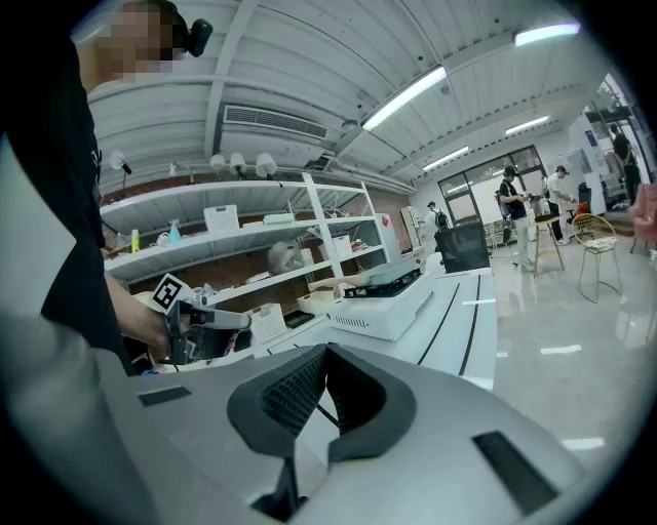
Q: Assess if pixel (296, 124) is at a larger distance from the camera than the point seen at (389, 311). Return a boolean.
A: True
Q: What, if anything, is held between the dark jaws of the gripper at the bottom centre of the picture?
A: The gripper does not appear to be holding anything between its jaws.
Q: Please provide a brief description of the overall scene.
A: The photograph shows a bright indoor room with a white ribbed ceiling, strip lights and a glossy floor, seen through a wide-angle lens. White shelves holding assorted items stand against a brick wall on the left, beside a white surface with a white container on it. A person in dark clothing is close by on the left, while several other people and some chairs are visible in the background on the right.
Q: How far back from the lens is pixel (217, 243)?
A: Estimated at 105.4 cm.
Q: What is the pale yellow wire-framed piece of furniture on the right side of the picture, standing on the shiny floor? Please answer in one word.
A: Chair
